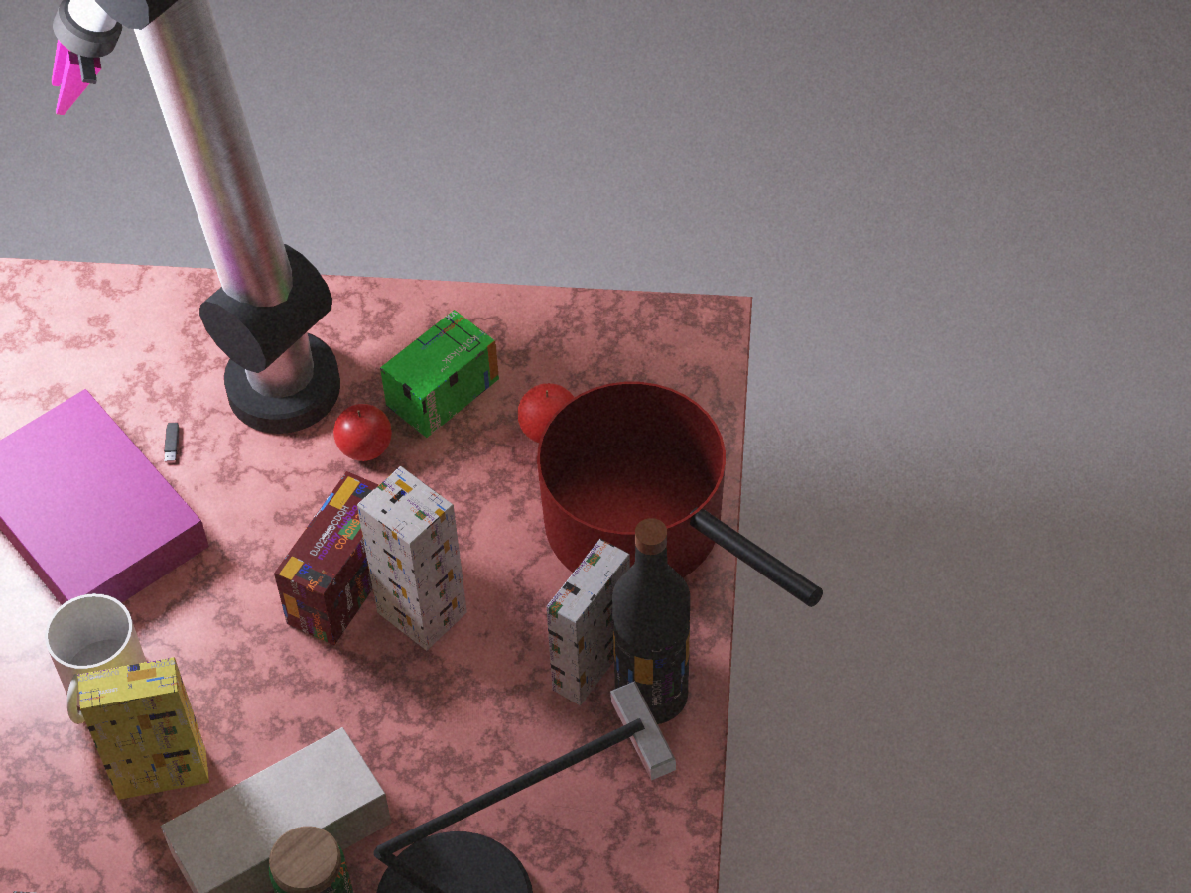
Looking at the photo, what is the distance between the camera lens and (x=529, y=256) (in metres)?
3.60

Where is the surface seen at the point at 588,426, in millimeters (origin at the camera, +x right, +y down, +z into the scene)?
(-8, -22, 2466)

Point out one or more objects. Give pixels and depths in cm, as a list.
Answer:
- pot [642,474]: 249.2 cm
- bottle [652,625]: 215.7 cm

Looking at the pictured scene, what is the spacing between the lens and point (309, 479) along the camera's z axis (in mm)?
2503

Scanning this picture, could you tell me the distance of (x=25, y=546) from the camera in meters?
2.40

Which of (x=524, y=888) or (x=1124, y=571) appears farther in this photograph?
(x=1124, y=571)

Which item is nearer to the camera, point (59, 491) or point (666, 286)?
point (59, 491)

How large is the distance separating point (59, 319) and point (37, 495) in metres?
0.29

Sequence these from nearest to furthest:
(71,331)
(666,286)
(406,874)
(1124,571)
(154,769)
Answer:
(406,874) < (154,769) < (71,331) < (1124,571) < (666,286)

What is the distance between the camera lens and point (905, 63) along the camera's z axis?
383.5 cm

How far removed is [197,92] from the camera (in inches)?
85.68

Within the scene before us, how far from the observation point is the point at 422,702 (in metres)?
2.33

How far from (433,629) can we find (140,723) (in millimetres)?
337

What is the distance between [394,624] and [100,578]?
1.030 ft

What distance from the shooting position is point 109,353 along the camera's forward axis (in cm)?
261.5

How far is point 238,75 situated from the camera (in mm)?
3852

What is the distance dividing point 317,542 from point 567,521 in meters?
0.26

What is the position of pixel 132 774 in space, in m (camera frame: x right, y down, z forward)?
(-0.463, 0.328, 2.237)
